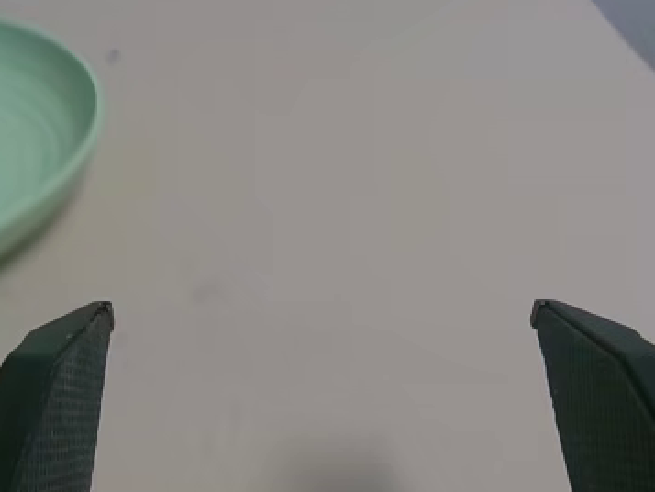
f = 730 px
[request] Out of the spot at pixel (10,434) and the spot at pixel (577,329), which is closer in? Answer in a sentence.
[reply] Between the spot at pixel (10,434) and the spot at pixel (577,329), the one that comes first in depth is the spot at pixel (10,434).
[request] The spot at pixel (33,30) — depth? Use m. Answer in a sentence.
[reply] Seen from the camera, the spot at pixel (33,30) lies at a depth of 0.256 m.
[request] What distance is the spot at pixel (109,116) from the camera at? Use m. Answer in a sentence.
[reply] The distance from the camera to the spot at pixel (109,116) is 0.263 m.
